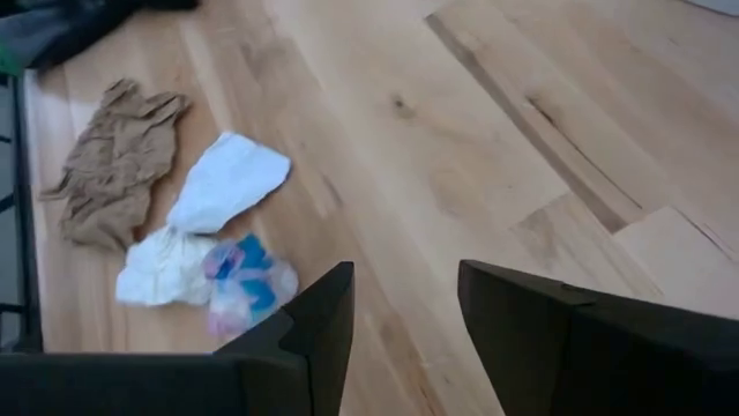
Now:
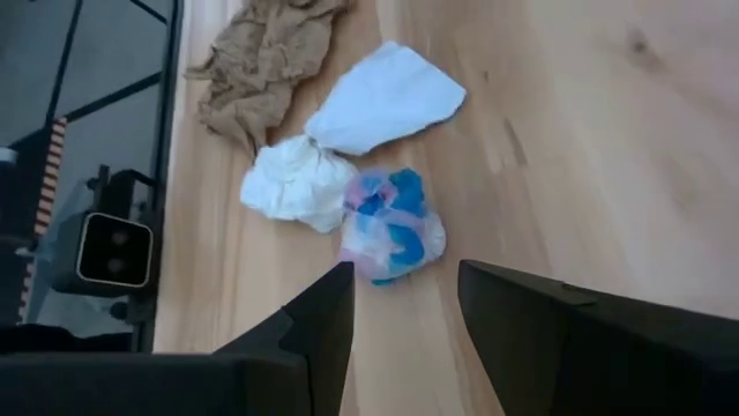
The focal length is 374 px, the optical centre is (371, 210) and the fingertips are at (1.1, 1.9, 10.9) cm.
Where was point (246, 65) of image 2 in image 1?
[102, 177]
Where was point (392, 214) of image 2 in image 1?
[240, 272]
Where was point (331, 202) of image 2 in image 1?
[200, 276]
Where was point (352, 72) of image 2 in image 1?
[200, 162]
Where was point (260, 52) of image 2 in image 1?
[113, 163]
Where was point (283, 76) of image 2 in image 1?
[138, 180]
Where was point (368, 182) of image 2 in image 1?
[219, 252]
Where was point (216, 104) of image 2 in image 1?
[78, 218]
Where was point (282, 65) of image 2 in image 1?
[135, 170]
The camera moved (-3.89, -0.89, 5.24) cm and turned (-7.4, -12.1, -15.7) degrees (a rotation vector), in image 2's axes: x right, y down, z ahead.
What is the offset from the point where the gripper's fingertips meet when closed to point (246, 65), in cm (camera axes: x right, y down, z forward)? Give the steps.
Match in image 1: (102, 177)
Lens distortion: small, but the parallax is too slight for a reliable depth
Depth ≈ 27.1 cm
Right of the camera = (x − centre x) × depth / focal length = (246 − 371) × 27.1 / 374 = -9.1 cm
Down from the camera = (y − centre y) × depth / focal length = (65 − 210) × 27.1 / 374 = -10.5 cm
From the fingertips = (right, down, depth) − fingertips = (-9.1, -10.5, 27.1) − (1.1, 1.9, 10.9) = (-10.2, -12.4, 16.2) cm
Would the fingertips close on that exact spot? no
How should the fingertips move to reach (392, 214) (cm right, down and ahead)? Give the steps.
Match in image 1: (240, 272)
Lens distortion: small
With the camera's turn undone = (240, 272) rotated by (7.4, 12.1, 15.7) degrees = (319, 197)
Disparity in x = 319 − 392 = -73 px
Pixels from centre = 319 − 371 = -52 px
Depth = (focal length × move right − pixels from centre × move ahead) / disparity = (374 × (-3.89) − (-52) × 5.24) / (-73) = (-1454.86 − (-272.48)) / (-73) = -1182.38 / (-73) = 16.2 cm
Right of the camera = (x − centre x) × depth / focal length = (392 − 371) × 16.2 / 374 = 0.9 cm
Down from the camera = (y − centre y) × depth / focal length = (214 − 210) × 16.2 / 374 = 0.2 cm
From the fingertips = (right, down, depth) − fingertips = (0.9, 0.2, 16.2) − (1.1, 1.9, 10.9) = (-0.2, -1.7, 5.3) cm
Would the fingertips close on that exact spot? no
